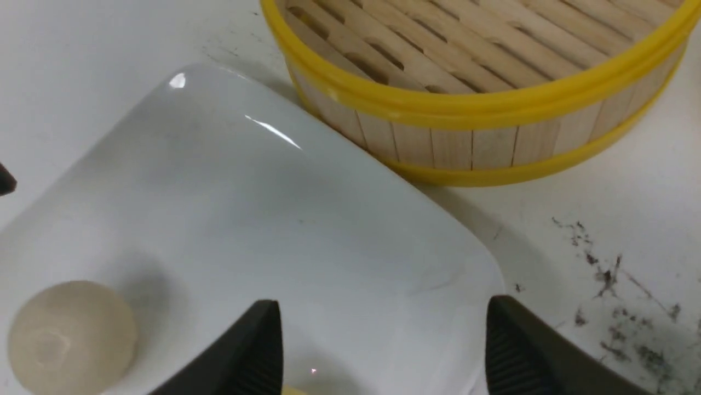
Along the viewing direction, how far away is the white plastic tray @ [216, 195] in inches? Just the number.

11.4

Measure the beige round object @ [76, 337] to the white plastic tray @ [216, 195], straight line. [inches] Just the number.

4.0

